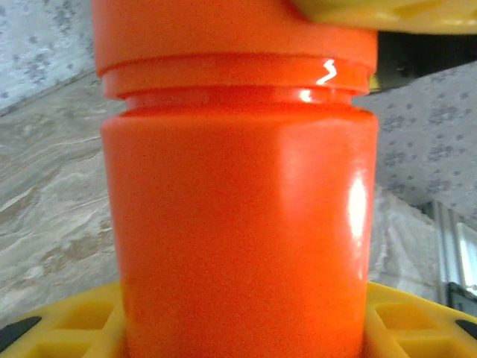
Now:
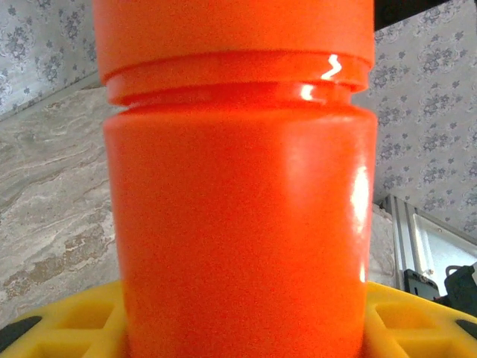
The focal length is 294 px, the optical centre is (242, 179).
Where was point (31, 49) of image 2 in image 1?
[77, 24]
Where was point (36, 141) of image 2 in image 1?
[77, 118]
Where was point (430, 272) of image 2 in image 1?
[475, 288]
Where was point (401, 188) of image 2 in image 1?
[447, 194]
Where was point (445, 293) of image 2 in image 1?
out of view
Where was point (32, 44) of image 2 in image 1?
[78, 19]
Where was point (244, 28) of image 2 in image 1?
moved
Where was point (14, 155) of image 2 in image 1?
[55, 130]
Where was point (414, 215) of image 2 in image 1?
[460, 224]
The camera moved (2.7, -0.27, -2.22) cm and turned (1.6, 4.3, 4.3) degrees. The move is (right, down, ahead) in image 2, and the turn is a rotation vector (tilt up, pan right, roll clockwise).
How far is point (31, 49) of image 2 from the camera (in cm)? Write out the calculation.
Same point in image 1: (77, 24)
Lens distortion: small
Without the rotation = (77, 24) rotated by (-1.6, -4.3, -4.3) degrees = (38, 41)
Shift in y = 41 - 49 = -8 px, too small to triangulate
Depth ≈ 46.1 cm
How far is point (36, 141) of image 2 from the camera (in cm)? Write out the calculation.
Same point in image 1: (77, 118)
Lens distortion: small
Without the rotation = (77, 118) rotated by (-1.6, -4.3, -4.3) degrees = (44, 138)
Shift in x = 44 - 36 = 8 px, too small to triangulate
Depth ≈ 45.2 cm
